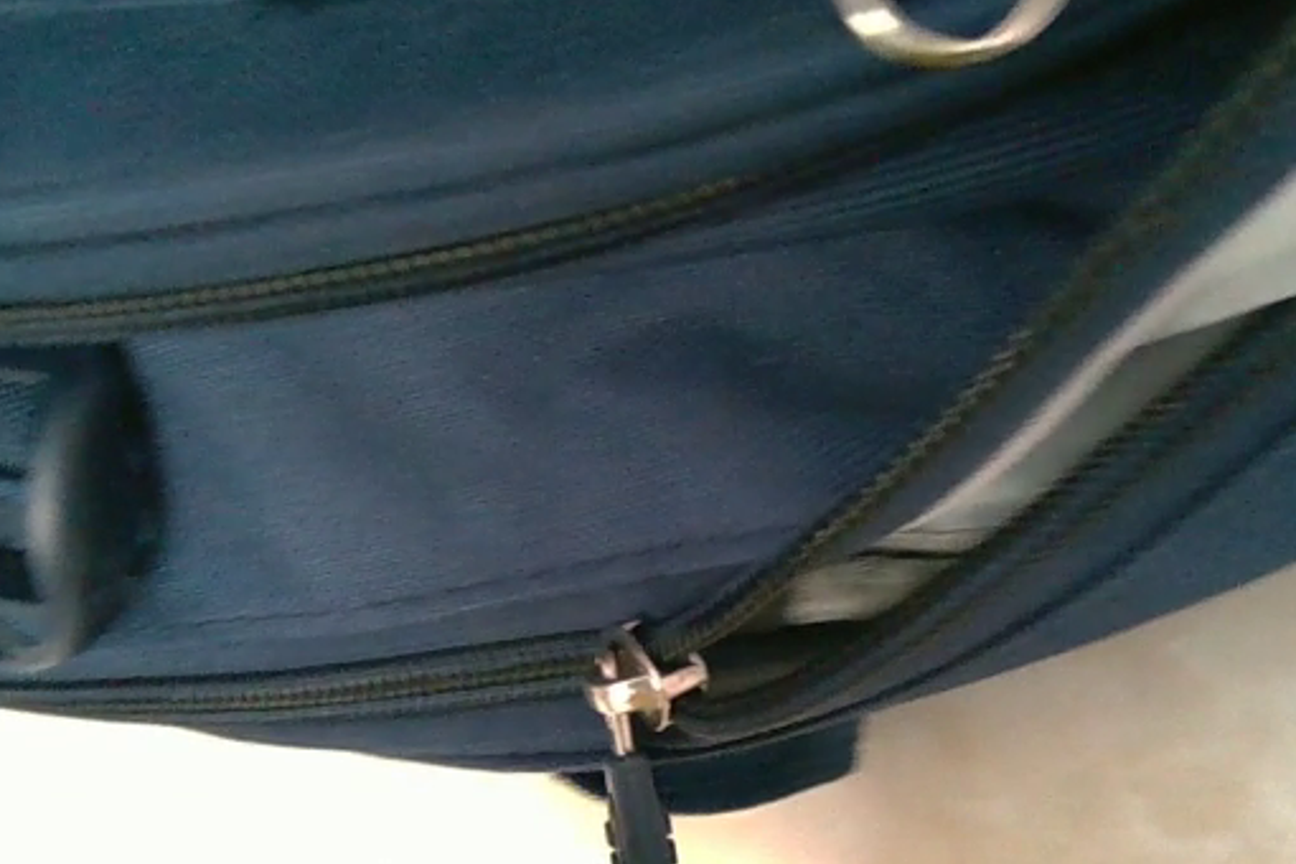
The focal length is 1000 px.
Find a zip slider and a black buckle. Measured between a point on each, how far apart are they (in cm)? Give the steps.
Zip slider: at (628, 689), depth ≈ 9.2 cm
Black buckle: at (6, 458), depth ≈ 9.0 cm
Gap in the image plane ≈ 6.1 cm
Depth gap = 9.2 − 9.0 = 0.2 cm
Distance = √(gap in the image plane² + depth gap²) = √(6.1² + 0.2²) = 6.1 cm
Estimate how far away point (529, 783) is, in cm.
14.2
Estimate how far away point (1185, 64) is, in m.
0.075
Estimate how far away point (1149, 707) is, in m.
0.126
